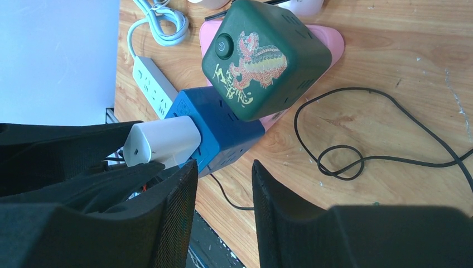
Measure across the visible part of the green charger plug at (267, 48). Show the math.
True size ≈ 6.9 cm
Edges: (221, 95), (298, 18)
Size in the image = sqrt((298 - 221)^2 + (95 - 18)^2) = 109 px
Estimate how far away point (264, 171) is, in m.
0.117
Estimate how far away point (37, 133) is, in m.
0.136
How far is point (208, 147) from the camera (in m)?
0.177
